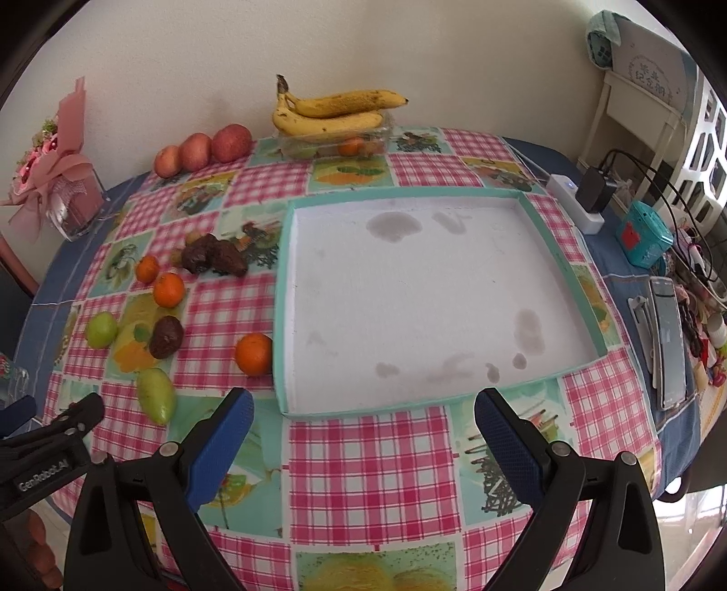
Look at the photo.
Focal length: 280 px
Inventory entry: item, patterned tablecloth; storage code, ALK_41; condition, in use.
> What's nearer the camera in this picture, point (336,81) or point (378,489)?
Comparing point (336,81) and point (378,489), the smaller distance from the camera belongs to point (378,489).
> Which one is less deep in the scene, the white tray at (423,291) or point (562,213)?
The white tray at (423,291) and point (562,213) differ in depth, and the closer of them is the white tray at (423,291).
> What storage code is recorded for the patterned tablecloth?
The storage code recorded for the patterned tablecloth is ALK_41.
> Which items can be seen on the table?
The table holds bananas in a clear container, several round fruits in red, orange, green and dark purple, a white board with a teal rim, a pink-wrapped bouquet, and a white power strip.
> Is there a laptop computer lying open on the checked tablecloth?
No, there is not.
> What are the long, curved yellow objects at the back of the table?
They are bananas.
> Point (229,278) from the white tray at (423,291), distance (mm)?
Point (229,278) and the white tray at (423,291) are 201 mm apart.
